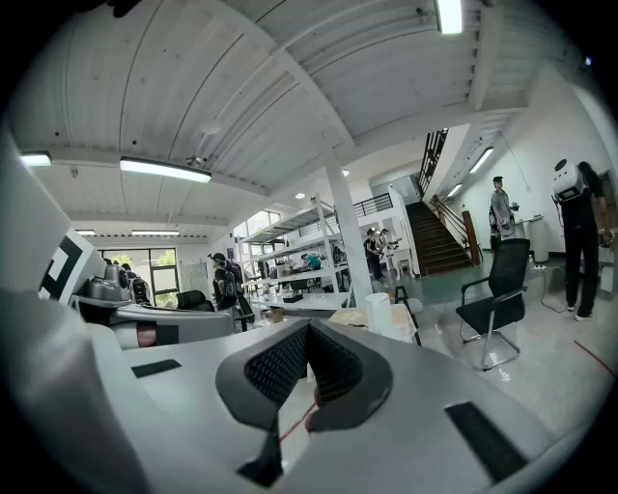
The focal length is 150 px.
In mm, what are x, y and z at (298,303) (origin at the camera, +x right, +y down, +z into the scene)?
(-148, 774, 2005)

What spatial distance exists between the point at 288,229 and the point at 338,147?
5.298 ft

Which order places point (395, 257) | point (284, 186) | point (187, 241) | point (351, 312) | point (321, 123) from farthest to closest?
1. point (187, 241)
2. point (395, 257)
3. point (284, 186)
4. point (321, 123)
5. point (351, 312)

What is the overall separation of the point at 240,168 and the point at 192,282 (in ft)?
13.439

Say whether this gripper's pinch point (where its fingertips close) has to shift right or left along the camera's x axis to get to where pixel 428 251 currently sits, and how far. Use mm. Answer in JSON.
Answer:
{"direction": "right", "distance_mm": 3214}

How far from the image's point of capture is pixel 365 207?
6916 mm

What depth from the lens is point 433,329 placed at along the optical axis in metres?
1.366

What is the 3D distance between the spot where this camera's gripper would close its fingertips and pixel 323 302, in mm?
1867

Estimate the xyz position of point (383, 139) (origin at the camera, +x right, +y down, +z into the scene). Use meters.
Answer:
(1.061, -1.565, 1.664)

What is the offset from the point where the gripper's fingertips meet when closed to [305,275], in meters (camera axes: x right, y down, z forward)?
(-0.041, 0.295, 1.795)

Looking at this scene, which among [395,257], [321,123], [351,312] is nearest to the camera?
[351,312]

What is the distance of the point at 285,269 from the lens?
2.598 metres

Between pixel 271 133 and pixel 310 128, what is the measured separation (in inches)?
20.18

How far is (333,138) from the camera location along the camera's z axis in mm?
1851

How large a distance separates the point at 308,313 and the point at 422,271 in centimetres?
282.1

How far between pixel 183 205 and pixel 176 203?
0.204 m

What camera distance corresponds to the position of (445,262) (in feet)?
9.216

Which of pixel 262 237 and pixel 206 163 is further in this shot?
pixel 262 237

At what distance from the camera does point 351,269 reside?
1.959m

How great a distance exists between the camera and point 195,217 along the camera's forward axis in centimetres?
323.1

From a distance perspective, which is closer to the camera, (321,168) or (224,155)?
(224,155)

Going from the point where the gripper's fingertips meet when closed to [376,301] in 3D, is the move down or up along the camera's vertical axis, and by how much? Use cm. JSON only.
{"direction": "down", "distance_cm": 21.4}

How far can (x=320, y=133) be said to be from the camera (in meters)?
1.728

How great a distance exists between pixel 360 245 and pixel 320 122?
1.722 m

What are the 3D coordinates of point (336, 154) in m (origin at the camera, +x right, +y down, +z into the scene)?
(0.436, -1.513, 2.089)

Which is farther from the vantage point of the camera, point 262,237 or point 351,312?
point 262,237

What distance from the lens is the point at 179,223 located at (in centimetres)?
289.2
